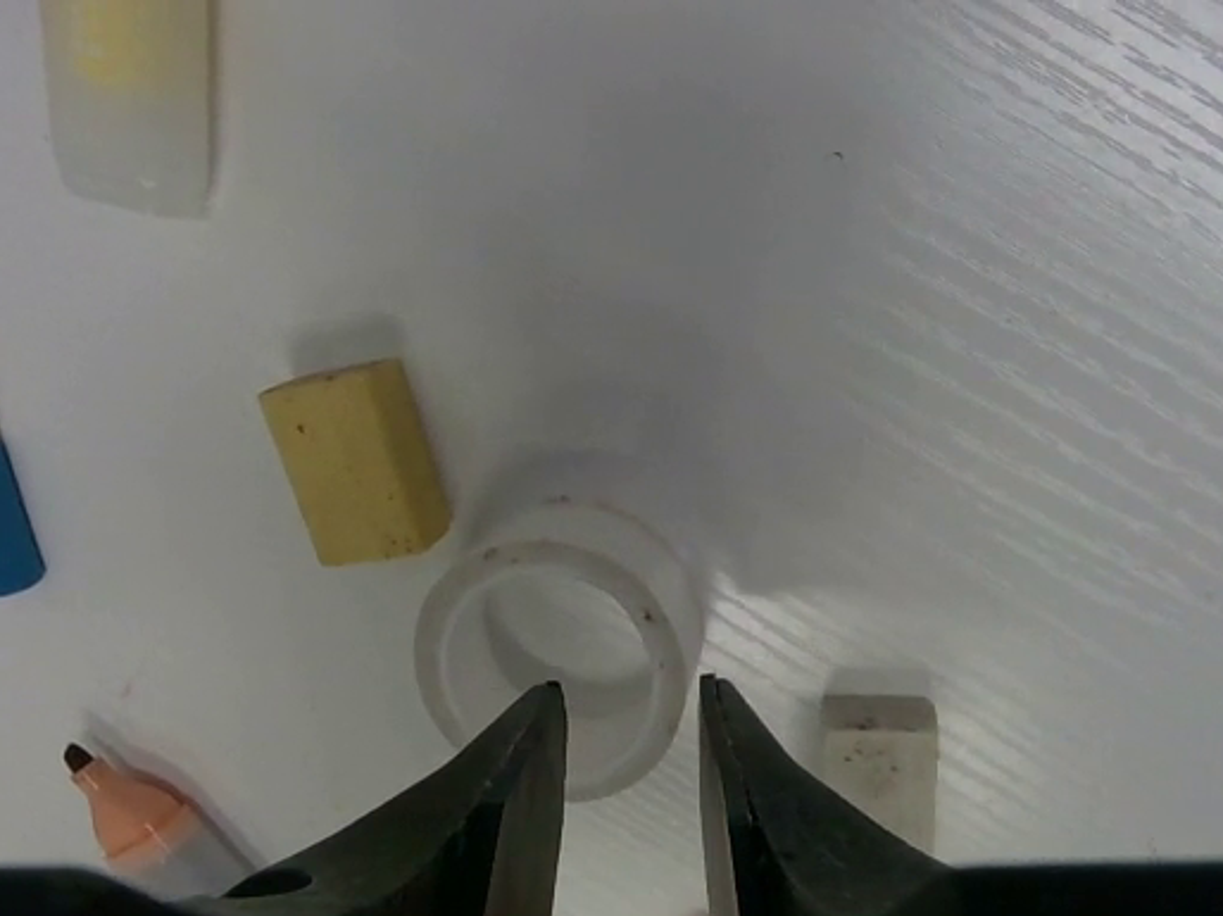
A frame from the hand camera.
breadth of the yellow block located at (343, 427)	2.5 centimeters
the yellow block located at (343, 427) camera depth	15.7 centimeters
